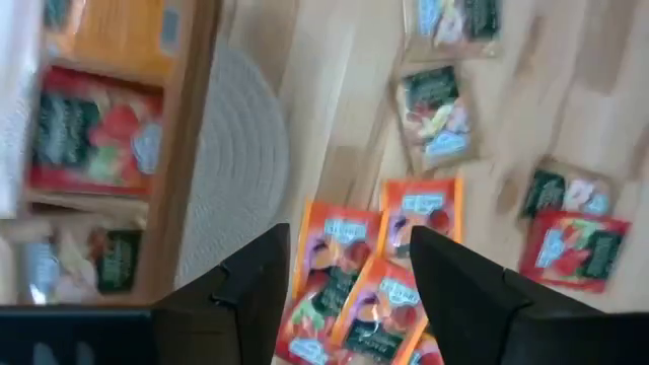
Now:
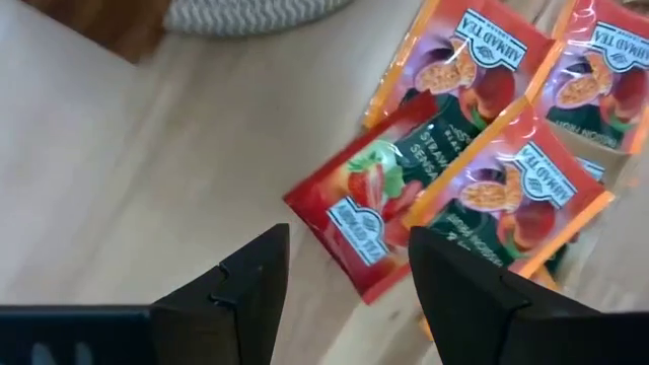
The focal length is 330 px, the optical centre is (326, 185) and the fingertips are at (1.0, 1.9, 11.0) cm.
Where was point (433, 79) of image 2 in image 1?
[321, 261]
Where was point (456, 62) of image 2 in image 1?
[329, 248]
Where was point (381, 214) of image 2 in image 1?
[317, 340]
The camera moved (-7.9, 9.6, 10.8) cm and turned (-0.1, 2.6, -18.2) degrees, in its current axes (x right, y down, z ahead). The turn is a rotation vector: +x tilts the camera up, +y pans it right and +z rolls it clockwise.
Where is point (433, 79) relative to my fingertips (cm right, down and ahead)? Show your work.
Same point in image 1: (321, 261)
Lens distortion: small
Without the rotation = (321, 261) rotated by (0.1, -2.6, 18.2) degrees = (283, 253)
Disparity in y = 253 - 79 = 174 px
Pixels from centre = 253 - 185 = 68 px
Depth = (focal length * move down - pixels from centre * move ahead) / disparity = (330 * 9.6 - 68 * 10.8) / 174 = (3168 - 734.4) / 174 = 2433.6 / 174 = 14.0 cm
Right of the camera = (x - centre x) * depth / focal length = (433 - 326) * 14.0 / 330 = 4.5 cm
Down from the camera = (y - centre y) * depth / focal length = (79 - 185) * 14.0 / 330 = -4.5 cm
Offset = (right, down, depth) - fingertips = (4.5, -4.5, 14.0) - (1.0, 1.9, 11.0) = (3.5, -6.4, 3.0) cm
Would closing now pinch that exact spot? no
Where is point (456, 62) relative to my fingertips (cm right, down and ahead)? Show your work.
Same point in image 1: (329, 248)
Lens distortion: small
Without the rotation = (329, 248) rotated by (0.1, -2.6, 18.2) degrees = (294, 243)
Disparity in y = 243 - 62 = 181 px
Pixels from centre = 243 - 185 = 58 px
Depth = (focal length * move down - pixels from centre * move ahead) / disparity = (330 * 9.6 - 58 * 10.8) / 181 = (3168 - 626.4) / 181 = 2541.6 / 181 = 14.0 cm
Right of the camera = (x - centre x) * depth / focal length = (456 - 326) * 14.0 / 330 = 5.5 cm
Down from the camera = (y - centre y) * depth / focal length = (62 - 185) * 14.0 / 330 = -5.2 cm
Offset = (right, down, depth) - fingertips = (5.5, -5.2, 14.0) - (1.0, 1.9, 11.0) = (4.5, -7.1, 3.0) cm
Would closing now pinch that exact spot? no
